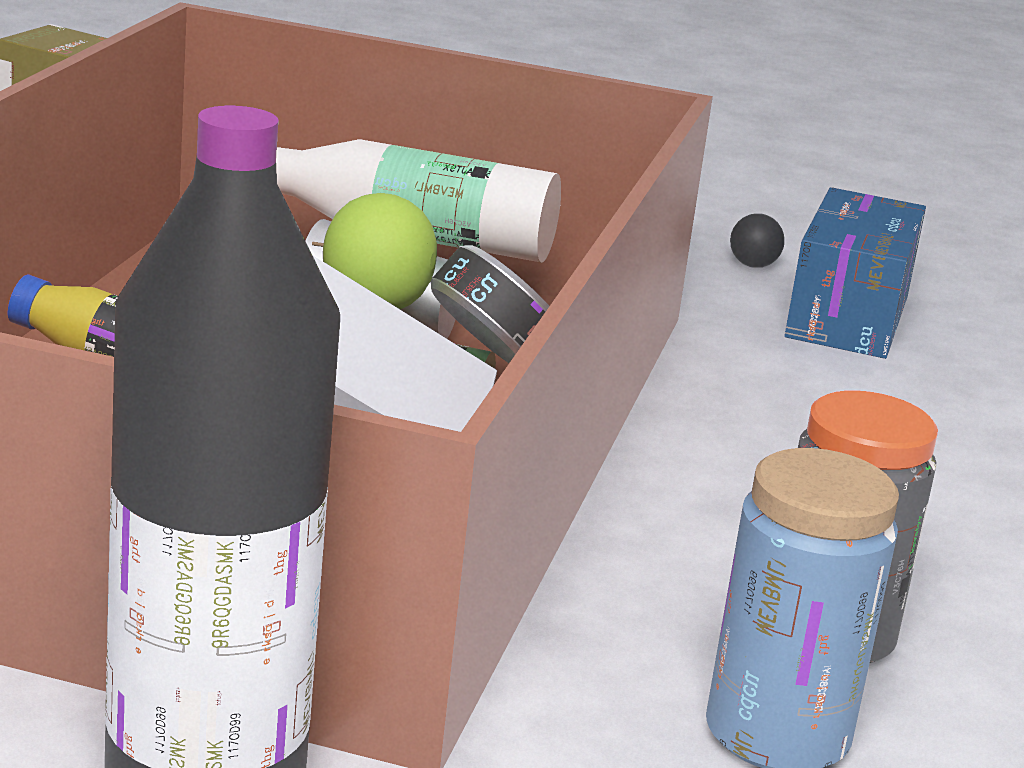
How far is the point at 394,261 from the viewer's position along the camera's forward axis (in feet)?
3.766

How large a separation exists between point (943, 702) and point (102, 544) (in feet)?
1.411

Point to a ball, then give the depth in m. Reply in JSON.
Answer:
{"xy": [757, 240], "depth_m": 1.516}

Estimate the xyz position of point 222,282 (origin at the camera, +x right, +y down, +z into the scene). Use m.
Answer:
(-0.108, -0.038, 0.729)

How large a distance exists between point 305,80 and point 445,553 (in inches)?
25.87

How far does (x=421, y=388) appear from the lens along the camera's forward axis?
3.550 feet

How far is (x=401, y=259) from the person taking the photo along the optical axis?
1.149m

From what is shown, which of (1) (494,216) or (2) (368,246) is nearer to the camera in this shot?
(2) (368,246)

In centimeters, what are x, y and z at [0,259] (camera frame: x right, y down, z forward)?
(-32.0, -7.8, 121.9)

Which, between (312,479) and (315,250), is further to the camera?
(315,250)

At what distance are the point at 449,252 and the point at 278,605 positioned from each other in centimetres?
68.5

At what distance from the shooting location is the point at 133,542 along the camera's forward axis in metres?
0.773

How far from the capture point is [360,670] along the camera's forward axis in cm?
88.1

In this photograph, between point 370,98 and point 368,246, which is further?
point 370,98

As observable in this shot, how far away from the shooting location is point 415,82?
1.399 m

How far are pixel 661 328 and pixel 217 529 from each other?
630 mm

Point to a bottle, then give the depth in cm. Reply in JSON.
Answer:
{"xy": [219, 470], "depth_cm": 74.7}

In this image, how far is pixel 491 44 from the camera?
2.078m

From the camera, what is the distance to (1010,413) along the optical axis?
133.6 centimetres
